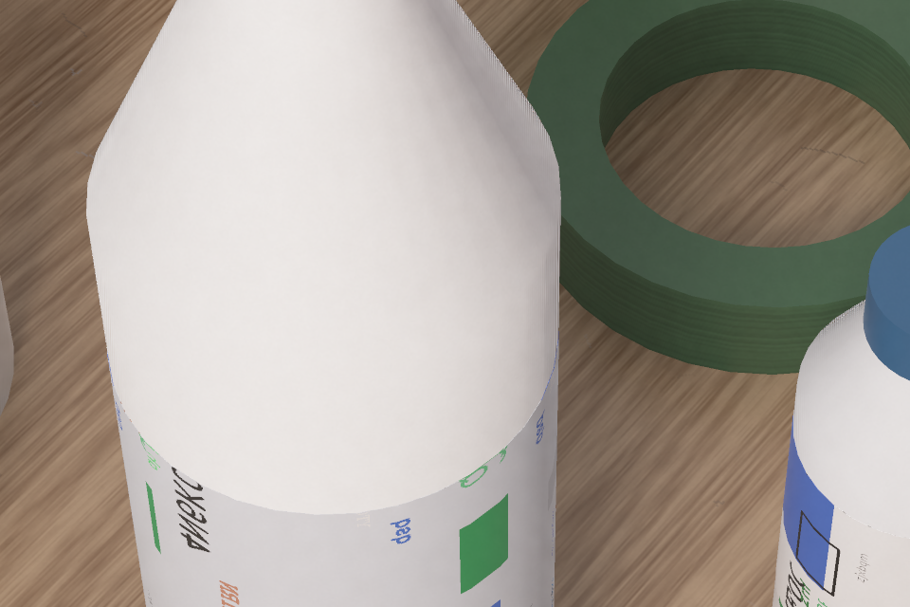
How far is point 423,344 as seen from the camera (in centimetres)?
50.7

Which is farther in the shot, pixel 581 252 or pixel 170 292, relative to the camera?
pixel 581 252

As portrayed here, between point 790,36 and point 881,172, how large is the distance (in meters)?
0.040

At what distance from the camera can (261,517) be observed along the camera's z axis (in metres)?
0.538

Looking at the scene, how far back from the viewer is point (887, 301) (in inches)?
23.88

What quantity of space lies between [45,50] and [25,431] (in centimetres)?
11.5

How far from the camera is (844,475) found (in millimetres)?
626

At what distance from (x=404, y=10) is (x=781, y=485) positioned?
0.261 m

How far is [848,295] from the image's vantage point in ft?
2.372

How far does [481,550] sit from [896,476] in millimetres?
100

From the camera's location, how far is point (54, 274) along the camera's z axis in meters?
0.761

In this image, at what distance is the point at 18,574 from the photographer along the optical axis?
0.709 meters

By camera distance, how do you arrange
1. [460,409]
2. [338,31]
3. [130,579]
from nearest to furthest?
[338,31] < [460,409] < [130,579]

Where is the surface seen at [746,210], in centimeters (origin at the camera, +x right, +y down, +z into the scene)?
(6.8, -2.2, 77.0)

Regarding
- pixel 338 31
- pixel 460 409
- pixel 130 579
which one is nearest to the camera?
pixel 338 31

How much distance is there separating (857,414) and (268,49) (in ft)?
0.599

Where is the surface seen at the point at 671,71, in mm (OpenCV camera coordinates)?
(52, -55, 791)

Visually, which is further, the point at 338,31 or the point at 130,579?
the point at 130,579

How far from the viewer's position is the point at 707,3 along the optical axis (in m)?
0.779

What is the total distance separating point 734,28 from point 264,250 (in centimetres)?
31.0

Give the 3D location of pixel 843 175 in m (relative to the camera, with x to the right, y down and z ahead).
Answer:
(0.091, -0.030, 0.776)

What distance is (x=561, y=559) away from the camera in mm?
710
